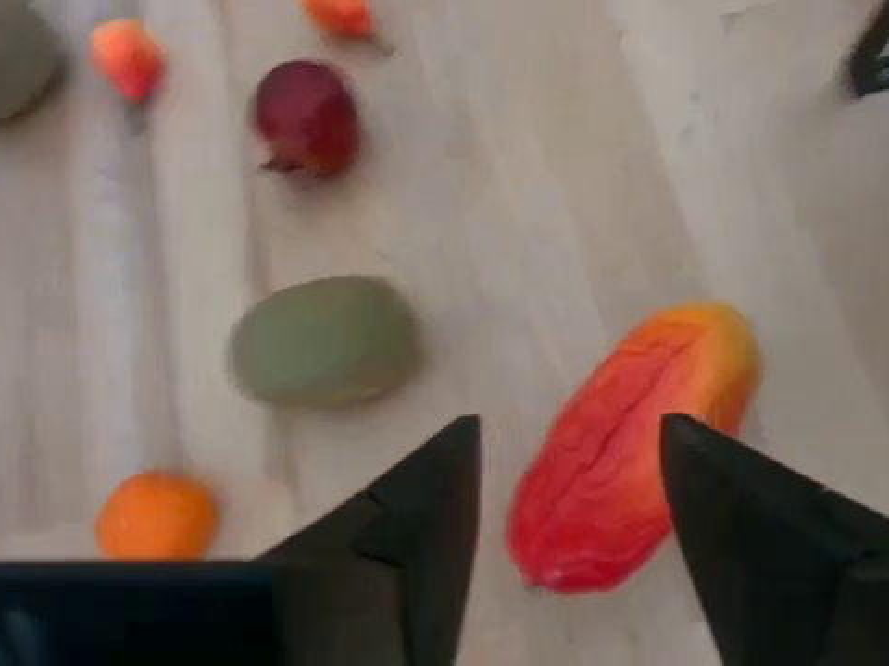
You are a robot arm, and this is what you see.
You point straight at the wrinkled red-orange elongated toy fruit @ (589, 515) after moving 1.3 centimeters right and 5.7 centimeters down.
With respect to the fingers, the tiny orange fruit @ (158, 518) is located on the left.
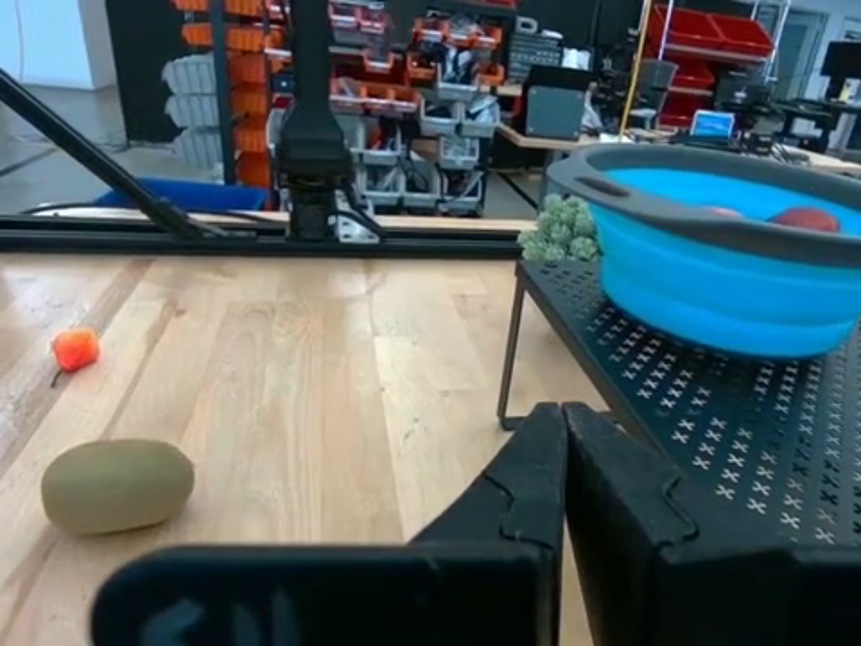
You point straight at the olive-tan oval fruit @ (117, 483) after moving 21.7 centimeters left and 13.1 centimeters down.
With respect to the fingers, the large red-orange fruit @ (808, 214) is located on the right.
